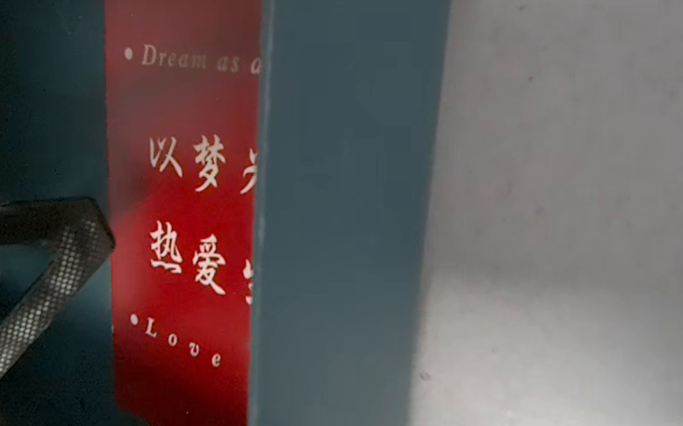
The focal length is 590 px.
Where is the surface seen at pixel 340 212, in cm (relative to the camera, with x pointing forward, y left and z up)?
(9.1, 0.1, 0.0)

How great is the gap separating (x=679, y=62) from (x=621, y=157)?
1.7 cm

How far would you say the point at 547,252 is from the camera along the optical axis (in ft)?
0.391

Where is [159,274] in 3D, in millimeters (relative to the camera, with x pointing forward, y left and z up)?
(165, 53, -16)

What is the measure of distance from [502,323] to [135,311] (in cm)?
10.5

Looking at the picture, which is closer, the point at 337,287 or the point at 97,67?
the point at 337,287

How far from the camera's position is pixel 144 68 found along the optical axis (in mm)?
154

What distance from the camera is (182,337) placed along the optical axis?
6.48 inches

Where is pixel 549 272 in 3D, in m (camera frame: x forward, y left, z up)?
(0.120, -0.039, -0.010)

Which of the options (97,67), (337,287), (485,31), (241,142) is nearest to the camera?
(337,287)

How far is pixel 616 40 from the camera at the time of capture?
0.350 ft

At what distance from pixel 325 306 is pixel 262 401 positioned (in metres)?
0.017

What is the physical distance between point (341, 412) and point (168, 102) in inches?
3.52

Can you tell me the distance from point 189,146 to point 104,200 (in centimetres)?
4.3

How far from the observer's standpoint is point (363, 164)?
95 mm

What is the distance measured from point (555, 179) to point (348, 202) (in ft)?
0.149

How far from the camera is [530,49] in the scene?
0.114m

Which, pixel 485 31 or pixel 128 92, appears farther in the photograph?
pixel 128 92

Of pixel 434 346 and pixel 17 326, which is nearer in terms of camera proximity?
pixel 434 346

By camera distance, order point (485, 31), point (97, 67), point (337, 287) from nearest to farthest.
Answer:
1. point (337, 287)
2. point (485, 31)
3. point (97, 67)

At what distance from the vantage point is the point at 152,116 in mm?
156

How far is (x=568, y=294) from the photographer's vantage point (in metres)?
0.119

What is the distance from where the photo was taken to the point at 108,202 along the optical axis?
0.175m
